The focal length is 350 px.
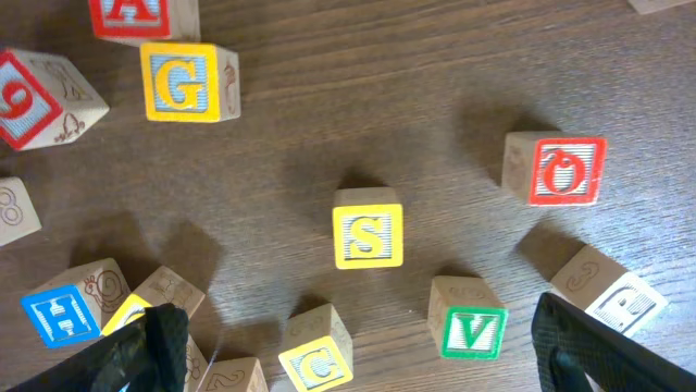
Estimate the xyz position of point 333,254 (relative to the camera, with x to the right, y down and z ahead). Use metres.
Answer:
(-0.008, 0.032, 0.198)

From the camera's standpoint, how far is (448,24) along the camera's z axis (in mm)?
166

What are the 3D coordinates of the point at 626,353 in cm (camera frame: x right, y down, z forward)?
(5.3, 2.9, 6.6)

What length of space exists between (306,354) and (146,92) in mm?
143

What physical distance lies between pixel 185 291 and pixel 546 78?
0.723 feet

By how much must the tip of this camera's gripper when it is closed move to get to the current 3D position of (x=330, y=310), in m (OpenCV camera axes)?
(-0.009, 0.030, 0.102)

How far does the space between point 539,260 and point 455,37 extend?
0.13 meters

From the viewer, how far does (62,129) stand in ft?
0.53

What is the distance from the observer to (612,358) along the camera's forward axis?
66 mm

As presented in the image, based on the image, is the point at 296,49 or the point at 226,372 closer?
the point at 296,49

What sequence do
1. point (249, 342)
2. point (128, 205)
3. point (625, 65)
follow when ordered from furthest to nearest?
point (249, 342), point (128, 205), point (625, 65)

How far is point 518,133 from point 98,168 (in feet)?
0.72

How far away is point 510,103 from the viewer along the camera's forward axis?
0.17 metres

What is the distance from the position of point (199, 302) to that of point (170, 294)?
0.77 inches

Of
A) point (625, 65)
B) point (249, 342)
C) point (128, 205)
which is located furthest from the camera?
point (249, 342)

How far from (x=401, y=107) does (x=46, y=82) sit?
0.525 feet

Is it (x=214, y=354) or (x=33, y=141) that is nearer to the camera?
(x=33, y=141)

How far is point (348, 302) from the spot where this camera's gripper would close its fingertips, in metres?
0.11

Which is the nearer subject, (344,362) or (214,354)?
(344,362)

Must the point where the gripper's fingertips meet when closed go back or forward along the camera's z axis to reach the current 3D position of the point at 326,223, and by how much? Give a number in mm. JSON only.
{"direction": "forward", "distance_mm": 98}

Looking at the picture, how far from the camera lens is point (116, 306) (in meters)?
0.19

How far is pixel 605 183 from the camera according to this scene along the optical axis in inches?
7.26

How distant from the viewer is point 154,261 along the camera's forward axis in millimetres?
202

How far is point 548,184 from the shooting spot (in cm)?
15.4

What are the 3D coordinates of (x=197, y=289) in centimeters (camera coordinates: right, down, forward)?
(-8.8, 5.4, 20.5)

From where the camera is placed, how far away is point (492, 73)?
17.1 centimetres

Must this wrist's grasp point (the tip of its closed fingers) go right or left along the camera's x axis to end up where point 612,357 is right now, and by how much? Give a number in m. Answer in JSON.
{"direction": "right", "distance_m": 0.051}
